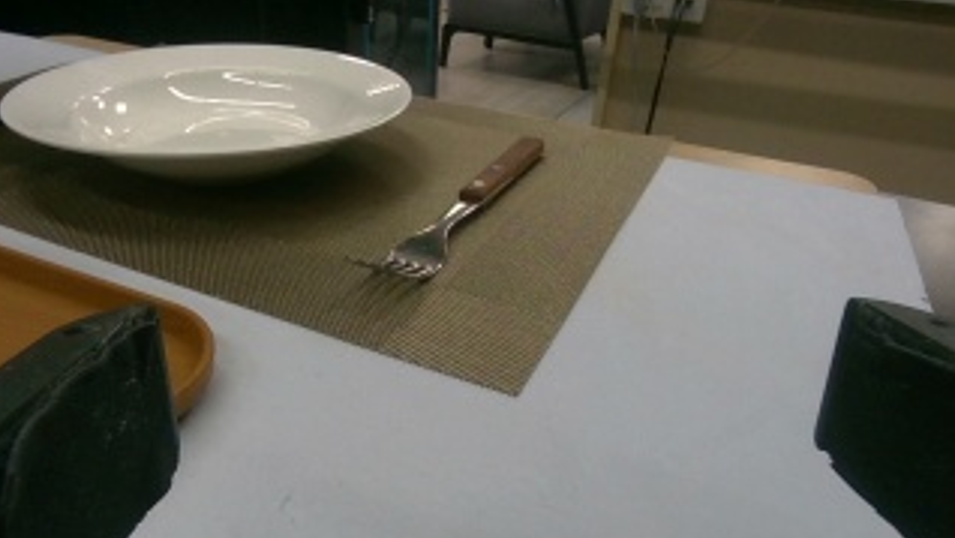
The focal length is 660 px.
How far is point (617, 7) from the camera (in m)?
1.420
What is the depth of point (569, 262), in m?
0.288
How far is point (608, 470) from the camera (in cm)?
18.8
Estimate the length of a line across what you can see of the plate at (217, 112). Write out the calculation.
Actual size ≈ 19.4 cm
Edge pixels: (1, 112), (400, 112)
Size in the image = 400 - 1 = 399 px
